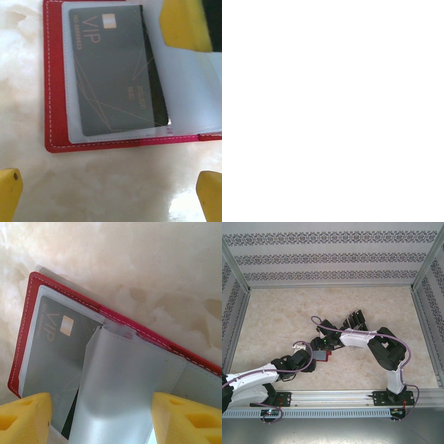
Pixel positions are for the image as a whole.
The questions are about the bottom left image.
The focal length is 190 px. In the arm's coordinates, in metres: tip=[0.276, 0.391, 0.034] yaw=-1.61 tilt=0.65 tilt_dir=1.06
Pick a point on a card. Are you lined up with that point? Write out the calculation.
Card: at (52, 352)
Where the gripper would land if lowered vertically: (111, 393)
Offset right in the image ≈ -0.047 m
Offset up in the image ≈ 0.014 m
Image right, in the arm's axes = (cos(yaw), sin(yaw)) = (cos(-1.61), sin(-1.61)) = (-0.039, -0.999)
Image up, in the arm's axes = (-sin(yaw), cos(yaw)) = (0.999, -0.039)
Move = offset right * image right + offset up * image up = -0.047 * (-0.039, -0.999) + 0.014 * (0.999, -0.039) = (0.016, 0.046) m
New position = tip + move = (0.276, 0.391) + (0.016, 0.046) = (0.292, 0.437) m
Distance to move = sqrt(0.016^2 + 0.046^2) = 0.049 m
Lined up (within 0.02 m)? 0.049 >= 0.02, so no
